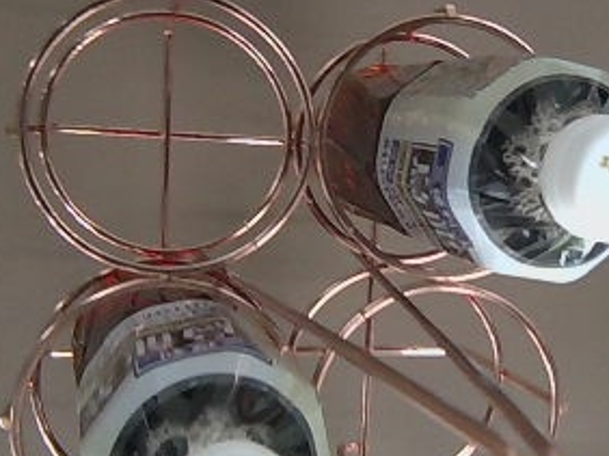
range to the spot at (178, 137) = 0.491 meters
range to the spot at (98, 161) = 0.490 meters
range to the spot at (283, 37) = 0.499 meters
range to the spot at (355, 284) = 0.509 meters
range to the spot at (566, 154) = 0.258 meters
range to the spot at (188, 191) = 0.497 meters
